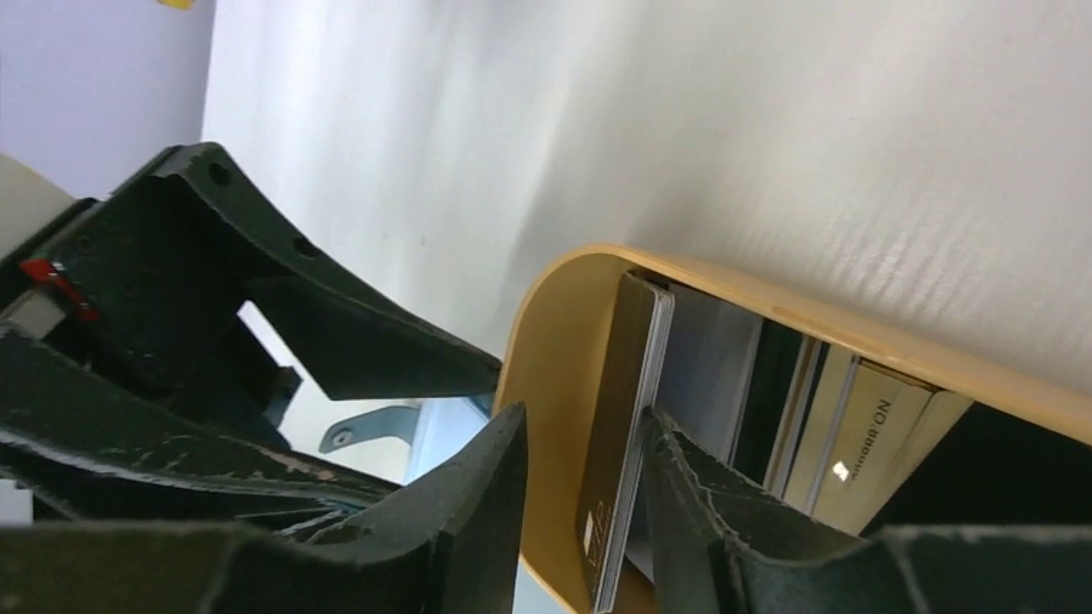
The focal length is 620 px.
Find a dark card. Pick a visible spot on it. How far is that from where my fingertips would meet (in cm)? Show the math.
Where the fingertips would meet: at (582, 415), depth ~ 15.0 cm
Dark card: at (624, 417), depth ~ 16.5 cm
Ahead = object depth - fingertip depth = 16.5 - 15.0 = 1.5 cm
Right of the fingertips ~ 1.1 cm
Down from the fingertips ~ 0.2 cm
Straight-line distance = sqrt(ahead**2 + right**2 + down**2) = sqrt(1.5**2 + 1.1**2 + 0.2**2) = 1.9 cm
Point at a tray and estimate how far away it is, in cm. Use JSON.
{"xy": [553, 345], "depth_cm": 19.4}
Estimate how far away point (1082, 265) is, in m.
0.125
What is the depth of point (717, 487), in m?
0.093
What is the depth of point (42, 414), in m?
0.131
